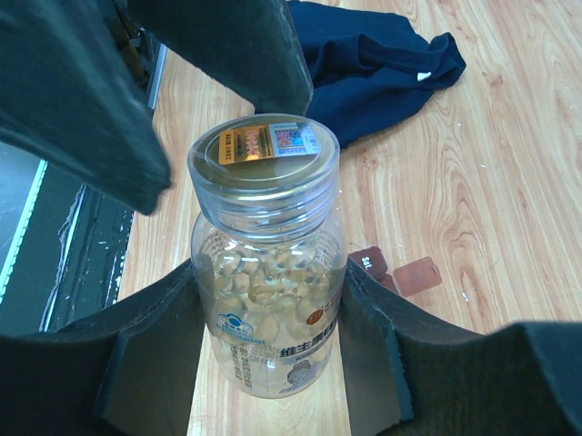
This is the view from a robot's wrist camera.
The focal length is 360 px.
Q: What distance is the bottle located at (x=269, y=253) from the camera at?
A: Roughly 9.3 cm.
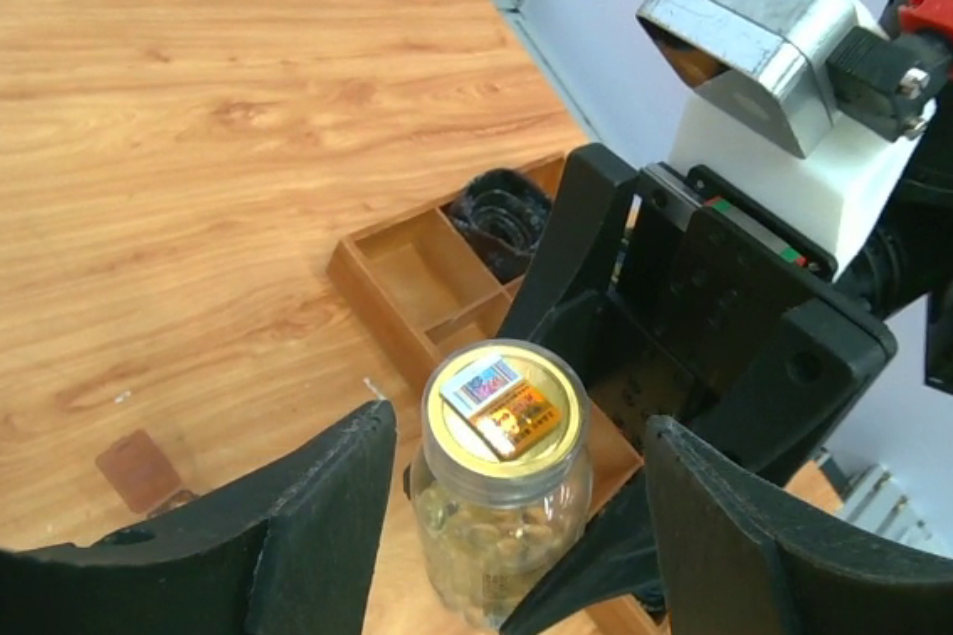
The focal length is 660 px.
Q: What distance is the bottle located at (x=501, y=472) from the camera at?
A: Roughly 14.5 cm.
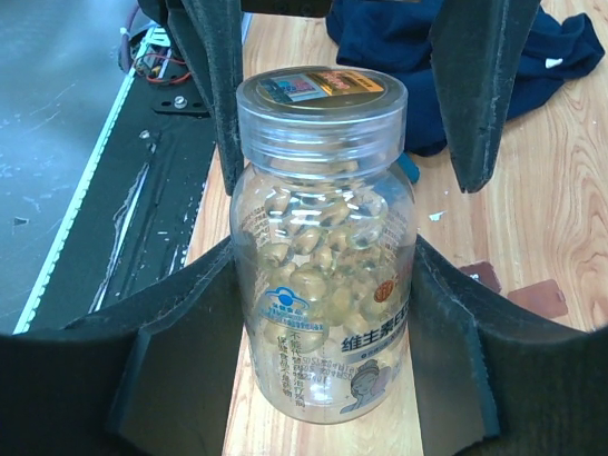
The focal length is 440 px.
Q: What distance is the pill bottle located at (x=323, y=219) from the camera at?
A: Roughly 9.7 cm.
